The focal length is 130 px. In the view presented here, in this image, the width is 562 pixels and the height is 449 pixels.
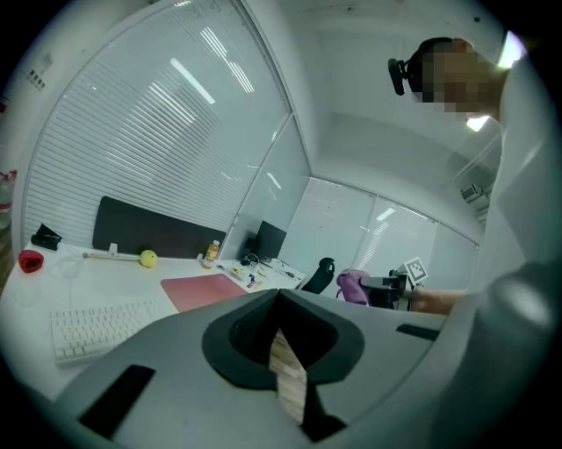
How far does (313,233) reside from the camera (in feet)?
6.875

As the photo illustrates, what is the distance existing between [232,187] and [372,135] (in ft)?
9.543

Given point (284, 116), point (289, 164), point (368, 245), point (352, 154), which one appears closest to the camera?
point (284, 116)

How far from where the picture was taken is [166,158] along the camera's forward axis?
1.571 feet

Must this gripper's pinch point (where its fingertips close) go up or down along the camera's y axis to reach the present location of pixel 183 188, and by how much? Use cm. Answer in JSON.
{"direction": "up", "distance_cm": 25.8}

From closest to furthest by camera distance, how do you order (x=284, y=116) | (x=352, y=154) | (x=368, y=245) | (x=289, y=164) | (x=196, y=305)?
(x=196, y=305) < (x=284, y=116) < (x=289, y=164) < (x=368, y=245) < (x=352, y=154)

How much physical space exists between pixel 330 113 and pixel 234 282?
3.238 meters

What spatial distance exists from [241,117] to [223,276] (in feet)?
3.532

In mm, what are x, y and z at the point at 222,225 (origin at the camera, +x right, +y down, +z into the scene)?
(-431, 0, 976)

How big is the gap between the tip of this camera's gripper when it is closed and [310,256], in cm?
203.5

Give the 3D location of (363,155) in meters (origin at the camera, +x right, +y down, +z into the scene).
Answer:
(1.543, -1.289, 2.032)

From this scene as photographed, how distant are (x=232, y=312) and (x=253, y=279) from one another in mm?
950

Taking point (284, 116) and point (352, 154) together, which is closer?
point (284, 116)

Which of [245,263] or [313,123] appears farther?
[313,123]

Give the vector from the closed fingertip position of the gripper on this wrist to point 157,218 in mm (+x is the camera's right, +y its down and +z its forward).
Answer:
(-598, -88, 406)

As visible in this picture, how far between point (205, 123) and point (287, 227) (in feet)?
5.915

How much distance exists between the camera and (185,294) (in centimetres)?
47.2

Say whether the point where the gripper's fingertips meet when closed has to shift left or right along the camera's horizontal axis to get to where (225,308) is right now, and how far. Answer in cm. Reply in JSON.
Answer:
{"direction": "left", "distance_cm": 4.3}

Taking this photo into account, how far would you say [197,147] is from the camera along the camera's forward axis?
59.2 centimetres

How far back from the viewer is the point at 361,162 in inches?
79.63

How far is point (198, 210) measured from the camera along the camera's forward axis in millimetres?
751

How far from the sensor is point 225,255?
43.50 inches

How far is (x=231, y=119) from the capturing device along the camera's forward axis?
0.683 meters

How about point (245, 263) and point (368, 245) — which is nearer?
point (245, 263)

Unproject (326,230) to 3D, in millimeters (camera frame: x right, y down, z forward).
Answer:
(755, 71, 2046)

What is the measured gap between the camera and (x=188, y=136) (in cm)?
52.3

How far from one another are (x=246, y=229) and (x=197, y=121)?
3.084 ft
